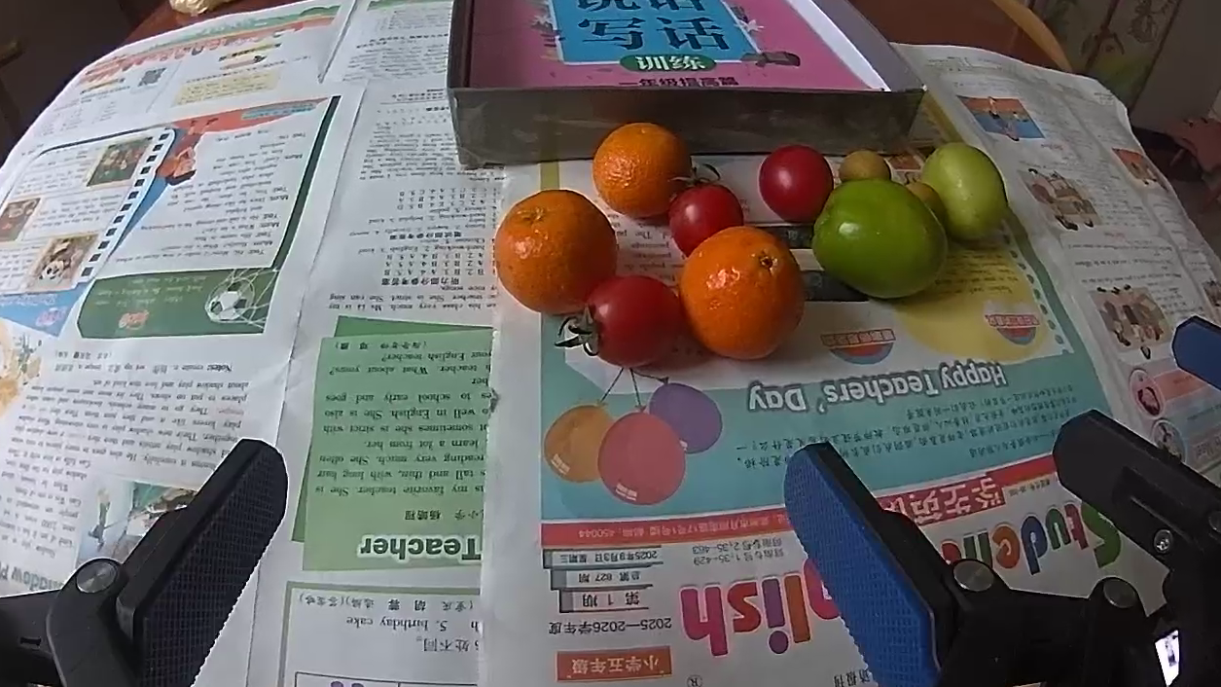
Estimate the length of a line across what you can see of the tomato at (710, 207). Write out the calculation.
Physical size ≈ 2.8 cm
Edge pixels: (670, 230), (735, 194)
Size in pixels = sqrt((735 - 670)^2 + (230 - 194)^2) = 74 px
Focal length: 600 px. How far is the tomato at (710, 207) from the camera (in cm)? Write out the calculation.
Distance from the camera = focal length * physical size / size in pixels = 600 * 2.8 / 74 = 22.7 cm
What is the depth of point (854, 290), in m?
0.212
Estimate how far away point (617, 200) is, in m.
0.226
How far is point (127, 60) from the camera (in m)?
0.382
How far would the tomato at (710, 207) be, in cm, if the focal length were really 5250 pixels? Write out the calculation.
Distance from the camera = focal length * physical size / size in pixels = 5250 * 2.8 / 74 = 198.6 cm
